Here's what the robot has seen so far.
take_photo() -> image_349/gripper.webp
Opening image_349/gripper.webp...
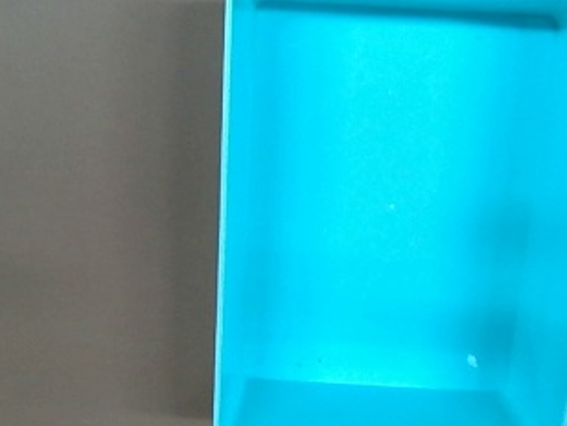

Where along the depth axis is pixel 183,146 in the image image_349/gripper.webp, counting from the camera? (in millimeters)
542
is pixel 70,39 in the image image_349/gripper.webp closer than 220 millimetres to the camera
no
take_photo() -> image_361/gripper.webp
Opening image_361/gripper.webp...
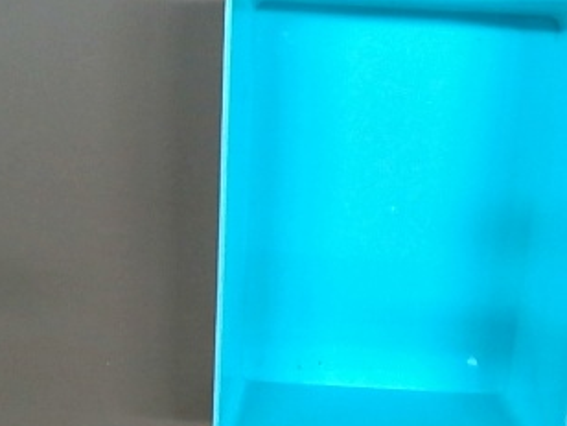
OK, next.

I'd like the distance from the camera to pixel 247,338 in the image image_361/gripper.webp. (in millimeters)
573
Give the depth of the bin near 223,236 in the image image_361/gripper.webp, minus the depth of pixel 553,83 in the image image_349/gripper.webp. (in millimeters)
-75
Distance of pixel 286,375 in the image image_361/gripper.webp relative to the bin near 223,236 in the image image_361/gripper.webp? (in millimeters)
188
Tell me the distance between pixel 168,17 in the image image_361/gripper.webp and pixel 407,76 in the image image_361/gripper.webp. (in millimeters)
179
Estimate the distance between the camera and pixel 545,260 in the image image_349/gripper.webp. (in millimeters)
516
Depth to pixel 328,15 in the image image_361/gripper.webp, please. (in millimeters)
514
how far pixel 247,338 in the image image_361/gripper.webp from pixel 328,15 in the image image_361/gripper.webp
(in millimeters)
257
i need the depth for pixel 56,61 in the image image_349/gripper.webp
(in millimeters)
528
